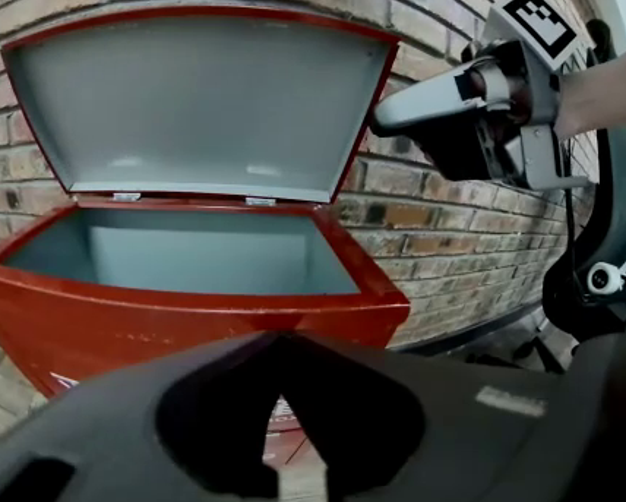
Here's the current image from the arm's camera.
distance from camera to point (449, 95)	12.4cm.
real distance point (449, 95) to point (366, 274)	14.3cm.
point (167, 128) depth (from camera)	18.7cm.
